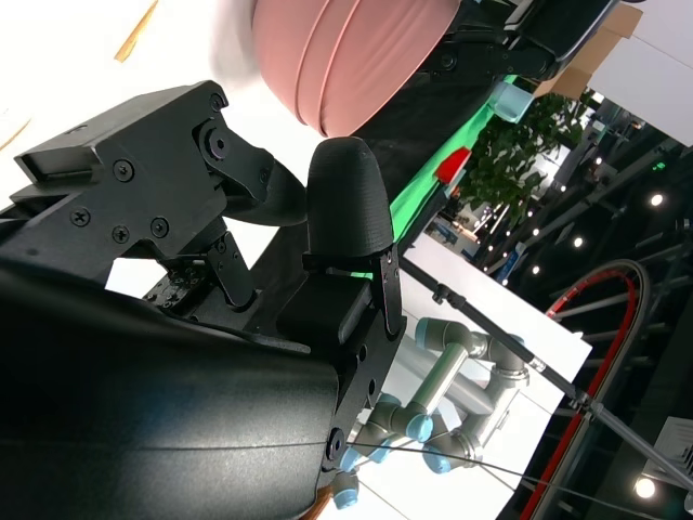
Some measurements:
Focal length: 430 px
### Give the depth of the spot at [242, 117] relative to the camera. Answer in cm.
33.4 centimetres

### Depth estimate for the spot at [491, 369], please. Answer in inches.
61.6 inches

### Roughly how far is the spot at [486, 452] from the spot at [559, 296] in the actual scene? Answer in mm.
3259 millimetres

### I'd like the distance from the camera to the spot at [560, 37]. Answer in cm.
24.6 centimetres

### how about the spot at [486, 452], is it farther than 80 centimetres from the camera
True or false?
true

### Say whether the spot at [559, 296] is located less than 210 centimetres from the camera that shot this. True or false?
false

